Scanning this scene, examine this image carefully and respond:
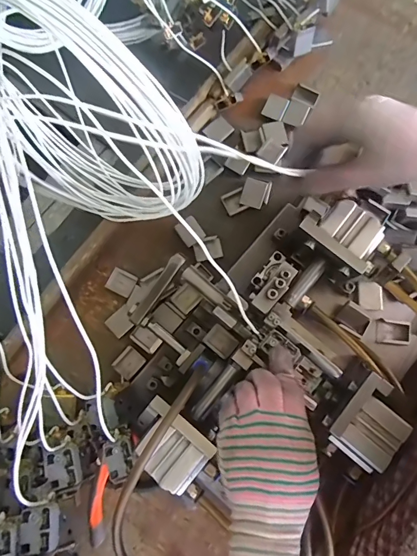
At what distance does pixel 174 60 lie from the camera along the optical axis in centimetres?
50.2

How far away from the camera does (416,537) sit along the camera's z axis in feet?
0.96

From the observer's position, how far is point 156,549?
0.41m

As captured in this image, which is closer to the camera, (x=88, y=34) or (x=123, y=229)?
(x=88, y=34)

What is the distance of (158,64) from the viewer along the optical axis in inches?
20.01

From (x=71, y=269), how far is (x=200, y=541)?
32.2cm

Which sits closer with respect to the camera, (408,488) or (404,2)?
(408,488)

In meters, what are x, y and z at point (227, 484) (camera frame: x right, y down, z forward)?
(0.016, 0.166, 0.314)

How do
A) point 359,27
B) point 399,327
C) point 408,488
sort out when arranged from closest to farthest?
point 408,488
point 399,327
point 359,27

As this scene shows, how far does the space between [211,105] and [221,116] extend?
0.02 meters

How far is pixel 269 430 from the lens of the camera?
303mm

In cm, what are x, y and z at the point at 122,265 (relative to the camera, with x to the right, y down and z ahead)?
(-10.1, -1.5, 45.8)

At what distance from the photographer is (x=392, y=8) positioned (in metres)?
0.53

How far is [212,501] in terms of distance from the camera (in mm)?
355

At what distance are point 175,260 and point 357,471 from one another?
0.27m

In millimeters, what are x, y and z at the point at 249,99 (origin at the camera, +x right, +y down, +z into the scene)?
(53, -229, 498)

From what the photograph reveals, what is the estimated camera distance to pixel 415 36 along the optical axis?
0.52m

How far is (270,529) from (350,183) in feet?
0.93

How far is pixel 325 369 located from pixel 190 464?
5.92 inches

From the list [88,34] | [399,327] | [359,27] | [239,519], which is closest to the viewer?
[88,34]

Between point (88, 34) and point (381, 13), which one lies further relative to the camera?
point (381, 13)

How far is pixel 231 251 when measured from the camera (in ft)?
1.50

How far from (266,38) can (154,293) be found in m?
0.36
